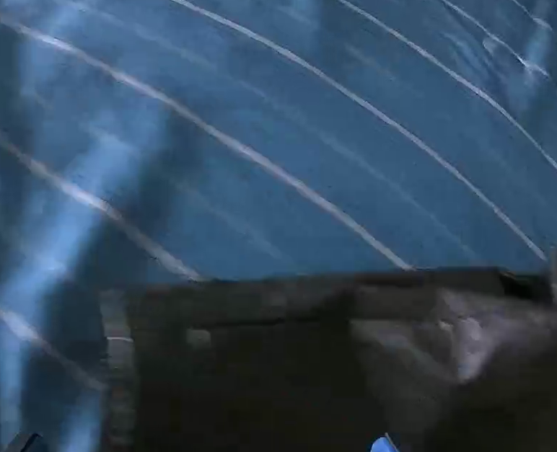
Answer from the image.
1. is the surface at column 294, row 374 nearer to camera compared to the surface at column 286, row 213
Yes.
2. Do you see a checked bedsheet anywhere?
No.
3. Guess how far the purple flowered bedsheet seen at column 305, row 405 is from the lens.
I can't spot any purple flowered bedsheet.
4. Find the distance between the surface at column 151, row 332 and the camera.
Approximately 15.8 cm.
